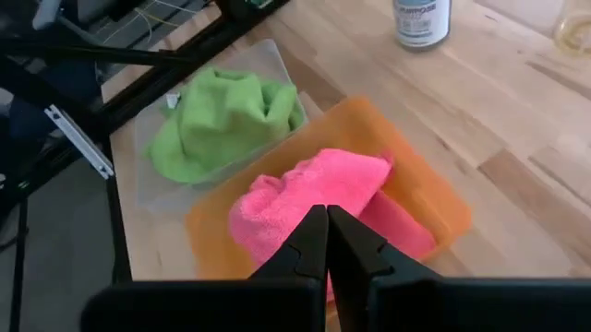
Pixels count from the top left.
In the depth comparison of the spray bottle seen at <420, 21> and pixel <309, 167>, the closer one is pixel <309, 167>.
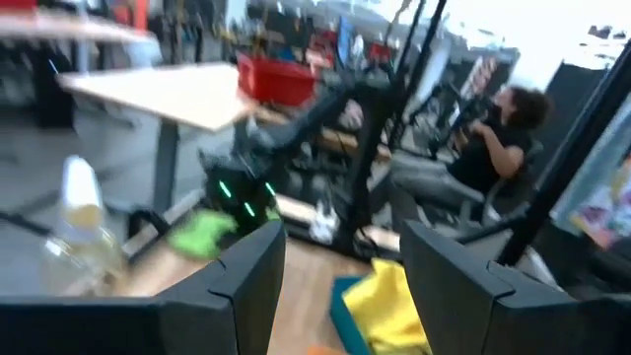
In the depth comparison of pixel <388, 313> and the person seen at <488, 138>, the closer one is pixel <388, 313>.
